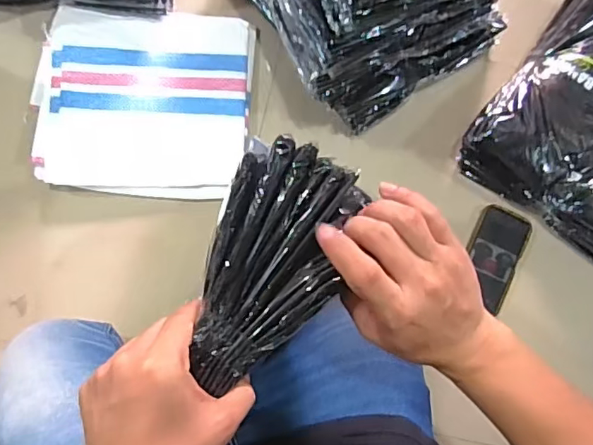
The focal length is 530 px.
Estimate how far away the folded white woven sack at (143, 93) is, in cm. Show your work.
Endpoints: (31, 100), (251, 100)
Actual size ≈ 33.3 cm
Apparent size = 251 - 31 = 220 px
Distance from the camera = focal length * actual size / apparent size = 530 * 33.3 / 220 = 80.2 cm
